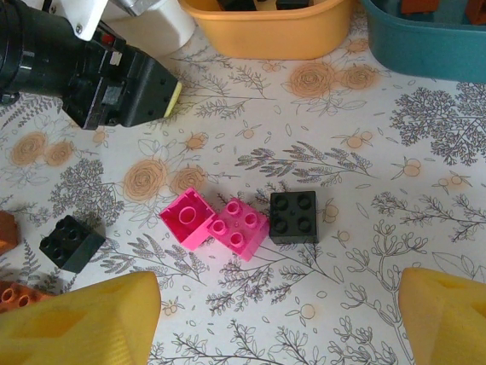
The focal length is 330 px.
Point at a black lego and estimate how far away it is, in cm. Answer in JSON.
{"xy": [293, 216], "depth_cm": 22.5}
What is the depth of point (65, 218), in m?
0.26
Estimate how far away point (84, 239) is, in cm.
24.8
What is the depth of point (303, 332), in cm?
20.7
